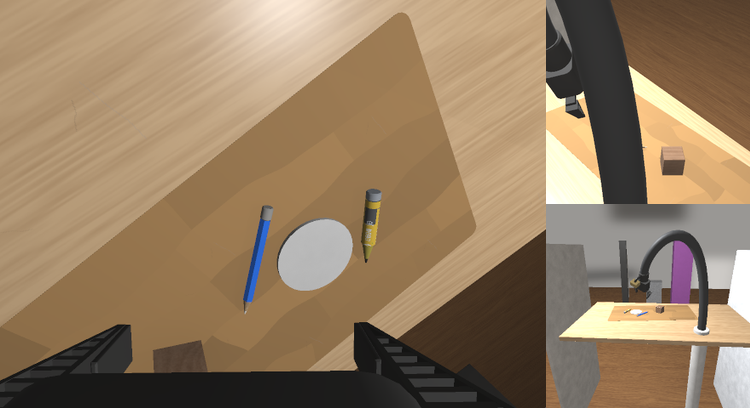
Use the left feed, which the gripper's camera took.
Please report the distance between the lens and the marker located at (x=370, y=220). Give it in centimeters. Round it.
35 centimeters
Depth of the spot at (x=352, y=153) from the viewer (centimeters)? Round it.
32 centimeters
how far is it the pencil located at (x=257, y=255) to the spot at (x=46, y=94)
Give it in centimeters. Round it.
21 centimeters
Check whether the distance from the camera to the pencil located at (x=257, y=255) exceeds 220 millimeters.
Yes
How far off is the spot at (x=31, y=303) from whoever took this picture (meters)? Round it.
0.27 meters
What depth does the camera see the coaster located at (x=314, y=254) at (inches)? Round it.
14 inches
